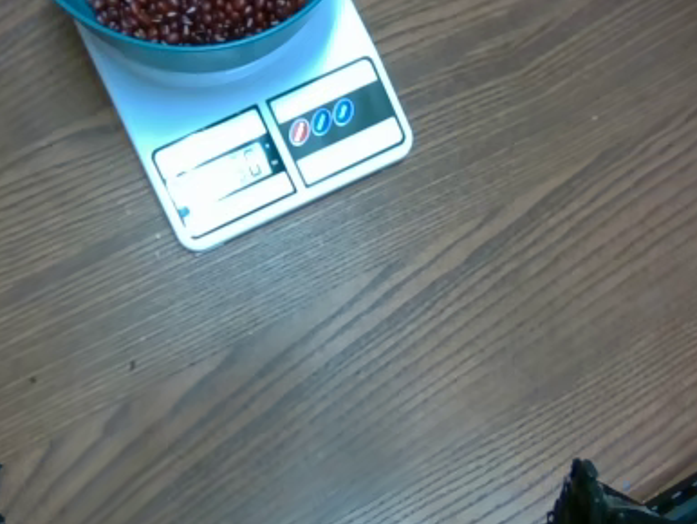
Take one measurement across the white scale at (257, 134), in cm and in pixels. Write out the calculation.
True size ≈ 15.1 cm
Opposite edges: (134, 143), (368, 34)
Apparent size = √((368 − 134)² + (143 − 34)²) = 258 px
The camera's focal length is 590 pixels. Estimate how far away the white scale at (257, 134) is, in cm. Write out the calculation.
Distance = focal length × true size ÷ apparent size = 590 × 15.1 ÷ 258 = 34.5 cm
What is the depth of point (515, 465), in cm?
35.5
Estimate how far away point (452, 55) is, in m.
0.37
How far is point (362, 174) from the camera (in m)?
0.35
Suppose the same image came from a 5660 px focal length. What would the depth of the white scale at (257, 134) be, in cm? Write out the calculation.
Distance = focal length × true size ÷ apparent size = 5660 × 15.1 ÷ 258 = 331.3 cm
